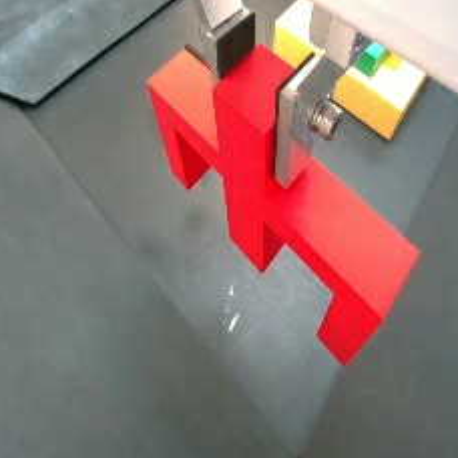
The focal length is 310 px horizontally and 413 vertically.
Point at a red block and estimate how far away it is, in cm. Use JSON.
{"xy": [356, 254], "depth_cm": 13.2}
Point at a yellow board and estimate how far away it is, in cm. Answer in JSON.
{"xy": [380, 101], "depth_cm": 45.9}
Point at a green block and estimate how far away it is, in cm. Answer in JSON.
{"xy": [374, 55], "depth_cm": 44.8}
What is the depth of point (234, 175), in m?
0.155
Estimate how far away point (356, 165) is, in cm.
47.1
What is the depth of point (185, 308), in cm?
38.4
